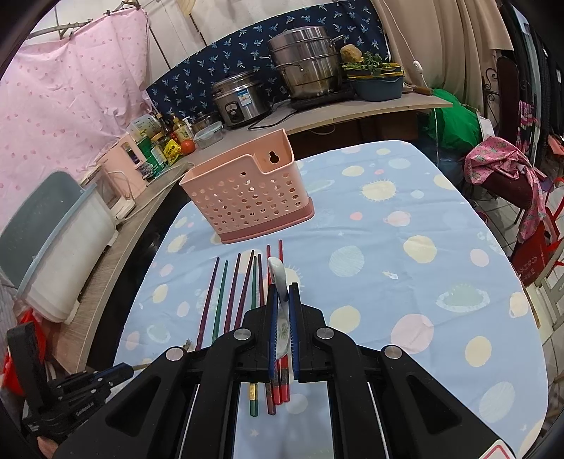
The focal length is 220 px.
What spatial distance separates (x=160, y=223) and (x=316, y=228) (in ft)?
2.138

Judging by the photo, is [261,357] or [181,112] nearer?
[261,357]

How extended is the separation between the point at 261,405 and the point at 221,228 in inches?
11.60

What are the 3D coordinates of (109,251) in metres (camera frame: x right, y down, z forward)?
(-0.492, 0.041, 0.474)

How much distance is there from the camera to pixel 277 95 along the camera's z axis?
109.3 centimetres

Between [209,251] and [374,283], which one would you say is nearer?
[374,283]

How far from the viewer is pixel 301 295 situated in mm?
272

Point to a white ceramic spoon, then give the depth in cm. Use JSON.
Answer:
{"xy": [278, 282], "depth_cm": 11.9}

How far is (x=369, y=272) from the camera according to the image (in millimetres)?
255

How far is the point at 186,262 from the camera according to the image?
1.360 feet

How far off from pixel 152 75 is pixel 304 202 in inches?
58.19

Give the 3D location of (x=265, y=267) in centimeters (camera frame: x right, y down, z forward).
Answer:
(-2.7, 4.6, 32.7)

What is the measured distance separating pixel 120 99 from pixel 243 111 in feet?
2.451

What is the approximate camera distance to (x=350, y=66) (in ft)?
1.995

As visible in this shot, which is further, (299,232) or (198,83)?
(198,83)

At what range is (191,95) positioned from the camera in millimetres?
1043

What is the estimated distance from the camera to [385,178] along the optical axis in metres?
0.371

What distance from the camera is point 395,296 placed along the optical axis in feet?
0.723
